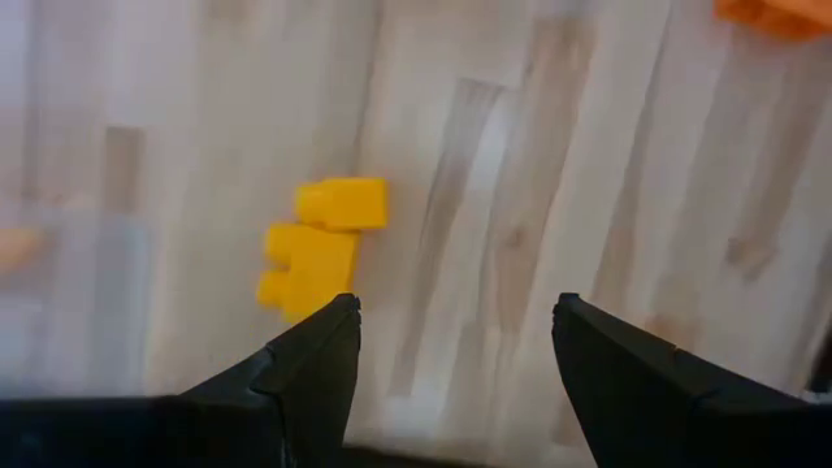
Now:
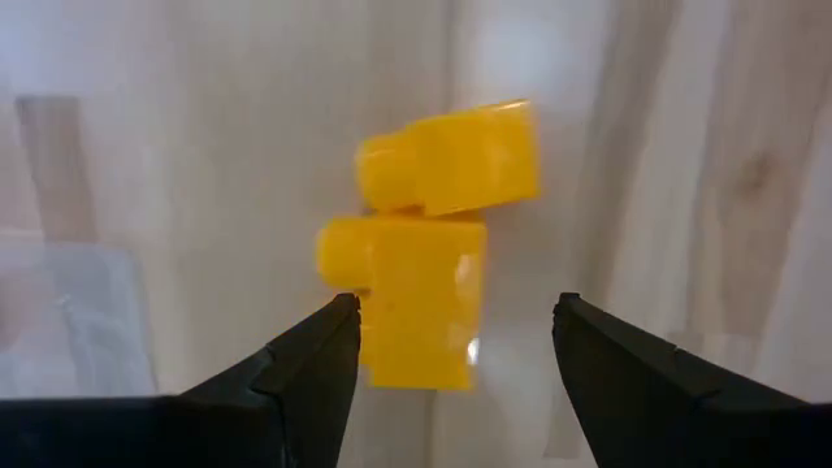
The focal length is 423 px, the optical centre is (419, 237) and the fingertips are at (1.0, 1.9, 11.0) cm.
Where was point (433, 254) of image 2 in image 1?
[326, 249]
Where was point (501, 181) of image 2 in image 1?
[365, 217]
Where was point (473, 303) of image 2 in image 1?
[344, 279]
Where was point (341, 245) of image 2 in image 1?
[278, 238]
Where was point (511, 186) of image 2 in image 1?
[370, 220]
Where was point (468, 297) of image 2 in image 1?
[342, 275]
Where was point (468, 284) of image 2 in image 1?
[343, 268]
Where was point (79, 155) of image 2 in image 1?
[137, 164]
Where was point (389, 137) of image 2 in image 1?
[315, 185]
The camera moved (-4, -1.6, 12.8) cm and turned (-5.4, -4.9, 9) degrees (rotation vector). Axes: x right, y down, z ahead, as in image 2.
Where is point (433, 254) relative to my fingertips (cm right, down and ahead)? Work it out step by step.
Same point in image 1: (326, 249)
Lens distortion: small
Corrected for the turn = (326, 249) rotated by (5.4, 4.9, -9) degrees = (363, 221)
Disparity in x = 363 − 433 = -70 px
Pixels from centre = 363 − 419 = -56 px
Depth = (focal length × move right − pixels from centre × move ahead) ÷ disparity = (423 × (-4) − (-56) × 12.8) ÷ (-70) = (-1692 − (-716.8)) ÷ (-70) = -975.2 ÷ (-70) = 13.9 cm
Right of the camera = (x − centre x) × depth ÷ focal length = (433 − 419) × 13.9 ÷ 423 = 0.5 cm
Down from the camera = (y − centre y) × depth ÷ focal length = (254 − 237) × 13.9 ÷ 423 = 0.6 cm
Offset = (right, down, depth) − fingertips = (0.5, 0.6, 13.9) − (1.0, 1.9, 11.0) = (-0.5, -1.3, 2.9) cm
If I closed now, would that point be between the fingertips? no
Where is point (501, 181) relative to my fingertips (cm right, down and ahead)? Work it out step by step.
Same point in image 1: (365, 217)
Lens distortion: small
Corrected for the turn = (365, 217) rotated by (5.4, 4.9, -9) degrees = (395, 183)
Disparity in x = 395 − 501 = -106 px
Pixels from centre = 395 − 419 = -24 px
Depth = (focal length × move right − pixels from centre × move ahead) ÷ disparity = (423 × (-4) − (-24) × 12.8) ÷ (-106) = (-1692 − (-307.2)) ÷ (-106) = -1384.8 ÷ (-106) = 13.1 cm
Right of the camera = (x − centre x) × depth ÷ focal length = (501 − 419) × 13.1 ÷ 423 = 2.5 cm
Down from the camera = (y − centre y) × depth ÷ focal length = (181 − 237) × 13.1 ÷ 423 = -1.7 cm
Offset = (right, down, depth) − fingertips = (2.5, -1.7, 13.1) − (1.0, 1.9, 11.0) = (1.5, -3.6, 2.1) cm
If I closed now, would that point be between the fingertips? no
